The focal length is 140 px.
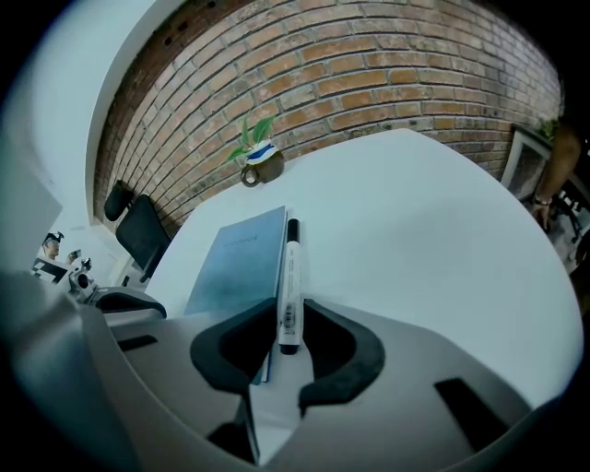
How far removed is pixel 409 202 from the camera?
0.141 meters

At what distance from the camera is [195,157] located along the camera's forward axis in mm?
486

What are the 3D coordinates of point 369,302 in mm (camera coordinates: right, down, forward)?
(63, 58, 100)

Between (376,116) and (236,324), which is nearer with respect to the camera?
(236,324)

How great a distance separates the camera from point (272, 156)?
29.8cm

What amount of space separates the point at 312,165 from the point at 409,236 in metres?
0.259

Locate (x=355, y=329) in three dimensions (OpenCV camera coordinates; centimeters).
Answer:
(3.2, 5.0, 6.0)

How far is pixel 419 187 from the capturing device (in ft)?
0.479

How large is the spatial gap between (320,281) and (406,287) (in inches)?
3.03

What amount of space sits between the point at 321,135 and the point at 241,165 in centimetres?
32.6

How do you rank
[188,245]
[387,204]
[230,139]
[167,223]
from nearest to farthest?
[387,204], [188,245], [230,139], [167,223]

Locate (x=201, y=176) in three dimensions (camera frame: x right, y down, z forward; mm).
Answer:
(-425, -260, 557)

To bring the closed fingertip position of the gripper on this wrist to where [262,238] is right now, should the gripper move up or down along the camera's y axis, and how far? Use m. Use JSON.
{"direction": "up", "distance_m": 0.045}

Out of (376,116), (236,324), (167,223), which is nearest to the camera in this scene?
(236,324)

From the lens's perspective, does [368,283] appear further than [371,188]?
No

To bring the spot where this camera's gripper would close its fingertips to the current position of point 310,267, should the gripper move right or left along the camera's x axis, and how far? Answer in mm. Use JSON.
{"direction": "right", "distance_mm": 25}

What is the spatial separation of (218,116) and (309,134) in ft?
1.092

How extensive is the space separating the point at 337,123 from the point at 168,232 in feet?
4.319

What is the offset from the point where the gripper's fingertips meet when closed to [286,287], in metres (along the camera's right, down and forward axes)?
(0.001, -0.001, 0.020)

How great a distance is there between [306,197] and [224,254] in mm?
163

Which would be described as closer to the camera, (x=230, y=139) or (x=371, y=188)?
(x=371, y=188)

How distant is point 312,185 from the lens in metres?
0.248

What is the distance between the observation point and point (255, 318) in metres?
0.076

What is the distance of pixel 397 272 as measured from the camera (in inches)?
4.08

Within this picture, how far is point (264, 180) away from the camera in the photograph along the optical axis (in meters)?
0.337

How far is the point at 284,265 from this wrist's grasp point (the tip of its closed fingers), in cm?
5.0

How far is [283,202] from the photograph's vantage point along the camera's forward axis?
0.250 m
